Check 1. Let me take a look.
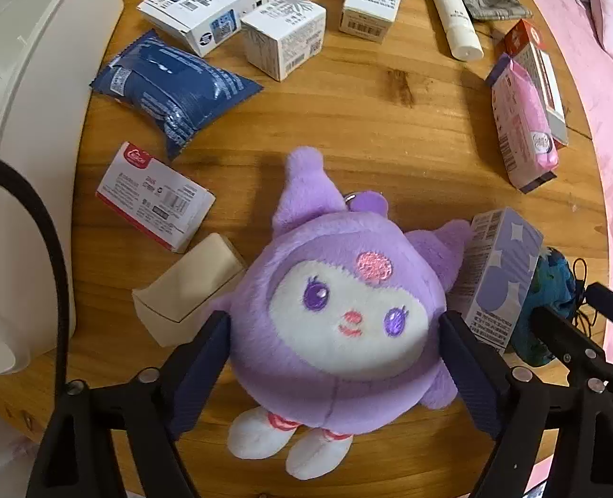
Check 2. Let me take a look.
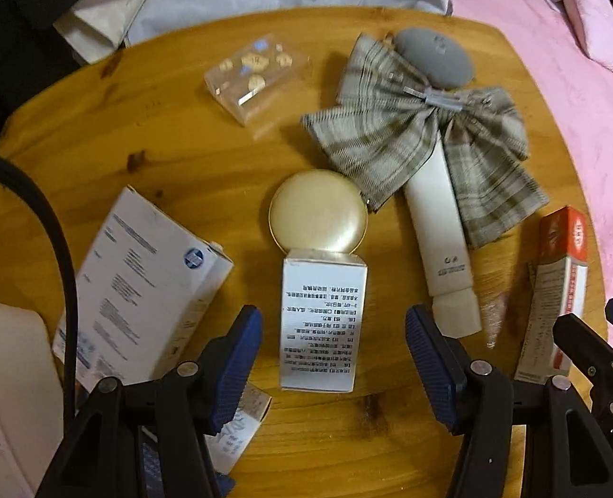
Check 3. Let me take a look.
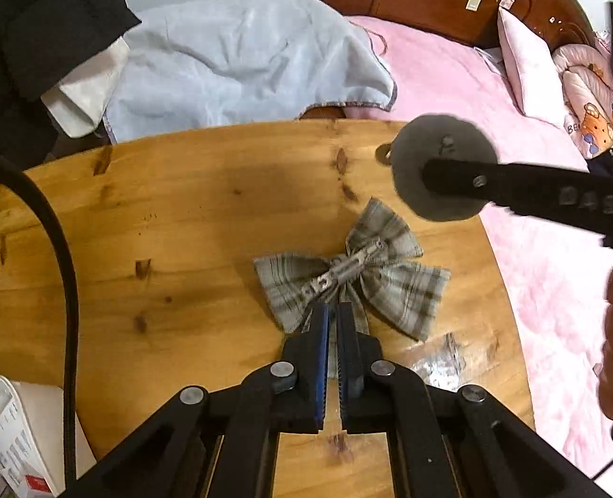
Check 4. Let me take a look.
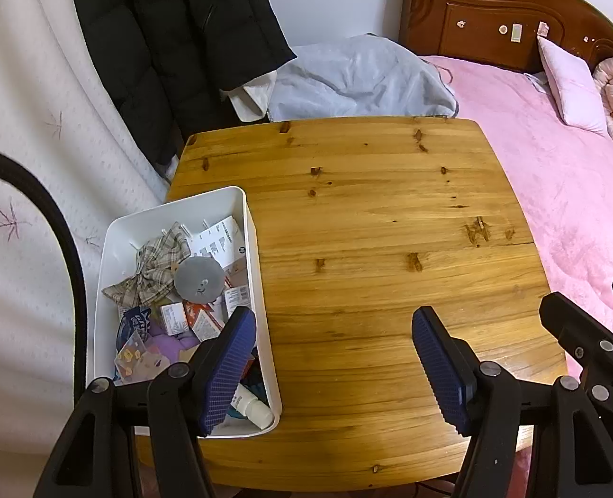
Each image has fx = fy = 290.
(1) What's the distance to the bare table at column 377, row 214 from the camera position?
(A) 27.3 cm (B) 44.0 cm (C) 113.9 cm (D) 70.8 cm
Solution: B
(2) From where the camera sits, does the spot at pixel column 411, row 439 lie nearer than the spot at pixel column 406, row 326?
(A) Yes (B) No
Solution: A
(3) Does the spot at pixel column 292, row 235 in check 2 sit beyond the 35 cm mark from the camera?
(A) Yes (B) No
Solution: B
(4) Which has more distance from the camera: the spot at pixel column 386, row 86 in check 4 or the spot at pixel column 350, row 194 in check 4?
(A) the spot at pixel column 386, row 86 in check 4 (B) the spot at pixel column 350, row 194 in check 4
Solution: A
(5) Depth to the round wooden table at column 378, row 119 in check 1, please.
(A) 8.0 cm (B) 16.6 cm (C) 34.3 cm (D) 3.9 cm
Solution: B
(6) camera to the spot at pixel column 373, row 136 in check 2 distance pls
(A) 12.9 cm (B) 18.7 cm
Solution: B
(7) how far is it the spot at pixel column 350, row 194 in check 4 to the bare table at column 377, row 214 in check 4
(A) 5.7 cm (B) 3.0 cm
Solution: A
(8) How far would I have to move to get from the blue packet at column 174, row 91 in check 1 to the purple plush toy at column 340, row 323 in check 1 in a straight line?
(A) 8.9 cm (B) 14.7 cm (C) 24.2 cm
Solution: B
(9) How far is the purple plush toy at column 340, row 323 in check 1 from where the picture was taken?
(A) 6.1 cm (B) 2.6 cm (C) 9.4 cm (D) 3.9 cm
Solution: C
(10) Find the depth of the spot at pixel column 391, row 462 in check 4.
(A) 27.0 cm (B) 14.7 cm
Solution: A
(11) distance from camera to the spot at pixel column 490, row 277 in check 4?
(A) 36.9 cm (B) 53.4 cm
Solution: A
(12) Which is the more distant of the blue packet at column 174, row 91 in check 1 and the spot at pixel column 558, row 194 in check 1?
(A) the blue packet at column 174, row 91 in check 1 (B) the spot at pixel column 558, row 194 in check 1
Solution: B
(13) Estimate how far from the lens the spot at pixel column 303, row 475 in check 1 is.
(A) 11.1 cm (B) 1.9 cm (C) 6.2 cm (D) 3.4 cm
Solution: A
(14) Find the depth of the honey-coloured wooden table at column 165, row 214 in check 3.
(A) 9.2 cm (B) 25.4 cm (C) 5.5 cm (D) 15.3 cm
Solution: B
